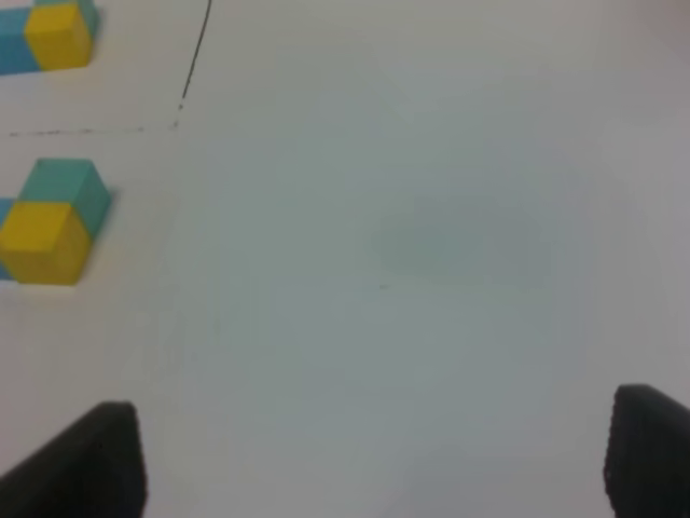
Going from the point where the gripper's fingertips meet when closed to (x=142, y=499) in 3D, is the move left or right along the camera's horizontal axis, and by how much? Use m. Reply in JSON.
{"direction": "left", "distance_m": 0.041}

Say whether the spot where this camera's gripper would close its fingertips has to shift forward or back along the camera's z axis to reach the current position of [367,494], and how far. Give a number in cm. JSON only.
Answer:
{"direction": "forward", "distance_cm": 16.2}

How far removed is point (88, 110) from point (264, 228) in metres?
0.174

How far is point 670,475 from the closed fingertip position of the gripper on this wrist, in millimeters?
49

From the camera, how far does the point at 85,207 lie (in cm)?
38.0

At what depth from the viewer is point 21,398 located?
0.322 m

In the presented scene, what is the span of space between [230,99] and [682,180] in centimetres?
29.4

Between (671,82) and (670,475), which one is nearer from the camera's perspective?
(670,475)

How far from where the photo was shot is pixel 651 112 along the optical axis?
41.9cm

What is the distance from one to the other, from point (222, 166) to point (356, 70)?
0.125 metres

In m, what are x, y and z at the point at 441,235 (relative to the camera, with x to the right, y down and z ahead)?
(0.056, -0.016, 0.369)

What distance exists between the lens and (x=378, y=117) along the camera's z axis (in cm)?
43.4

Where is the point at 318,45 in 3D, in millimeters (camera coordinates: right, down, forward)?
(-18, -162, 486)

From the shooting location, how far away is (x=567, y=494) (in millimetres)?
276

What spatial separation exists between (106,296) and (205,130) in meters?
0.140

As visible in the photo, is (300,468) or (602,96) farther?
(602,96)

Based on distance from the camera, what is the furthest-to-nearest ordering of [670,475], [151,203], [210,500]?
[151,203] > [210,500] > [670,475]

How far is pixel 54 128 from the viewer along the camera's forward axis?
446 mm

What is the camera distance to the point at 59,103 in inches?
18.22

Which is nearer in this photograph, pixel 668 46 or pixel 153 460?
pixel 153 460

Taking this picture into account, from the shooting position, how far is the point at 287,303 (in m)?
0.347

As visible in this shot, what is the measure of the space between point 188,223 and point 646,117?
294mm

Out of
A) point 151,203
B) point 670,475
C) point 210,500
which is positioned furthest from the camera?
point 151,203

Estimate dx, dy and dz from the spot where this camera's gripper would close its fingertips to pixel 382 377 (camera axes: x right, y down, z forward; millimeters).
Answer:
(15, 25, 197)

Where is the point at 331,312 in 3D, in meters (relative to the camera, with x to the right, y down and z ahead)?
(-0.006, 0.026, 0.342)

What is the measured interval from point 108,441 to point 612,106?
0.405 metres

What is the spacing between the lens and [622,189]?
1.250 feet
